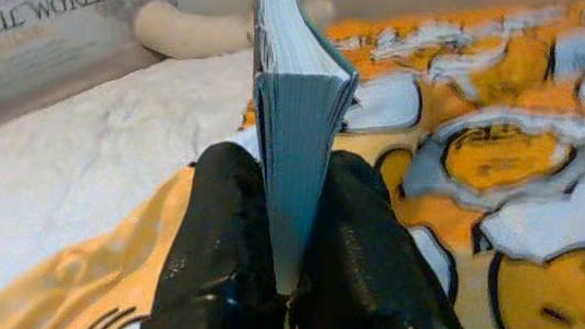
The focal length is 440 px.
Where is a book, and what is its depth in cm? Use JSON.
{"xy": [306, 83], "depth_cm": 6.4}
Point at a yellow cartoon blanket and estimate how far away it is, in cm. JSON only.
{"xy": [473, 112], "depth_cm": 50.9}
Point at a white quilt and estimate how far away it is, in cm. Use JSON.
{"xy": [59, 174], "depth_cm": 73.4}
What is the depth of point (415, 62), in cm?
77.0
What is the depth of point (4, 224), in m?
0.60
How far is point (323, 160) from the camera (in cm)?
6.7
